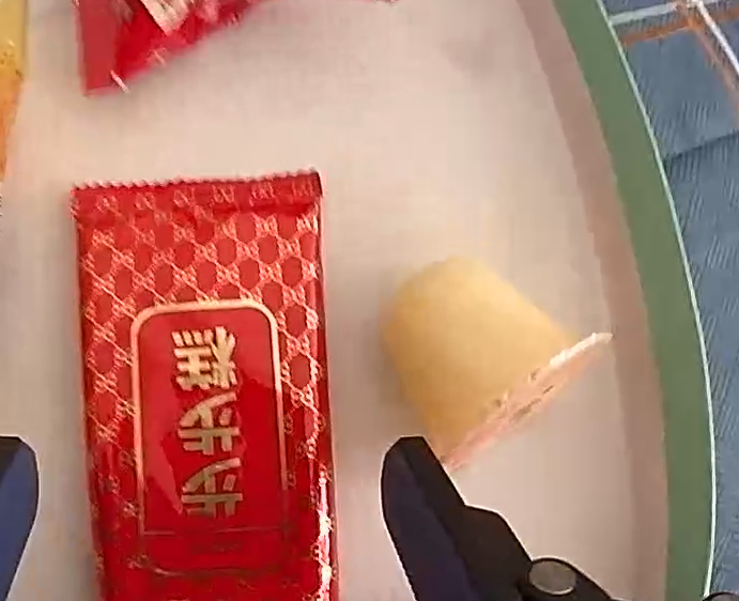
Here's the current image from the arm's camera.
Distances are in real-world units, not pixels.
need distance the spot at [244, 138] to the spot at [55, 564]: Roughly 119 millimeters
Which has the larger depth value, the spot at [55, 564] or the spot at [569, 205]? The spot at [569, 205]
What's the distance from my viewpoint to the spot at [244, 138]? Roughly 165 millimeters
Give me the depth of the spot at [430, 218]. Roughly 168 millimeters
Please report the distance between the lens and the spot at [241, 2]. Roughly 155 millimeters
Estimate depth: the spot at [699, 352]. Roughly 141 millimeters
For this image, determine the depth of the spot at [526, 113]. Roughly 178 millimeters
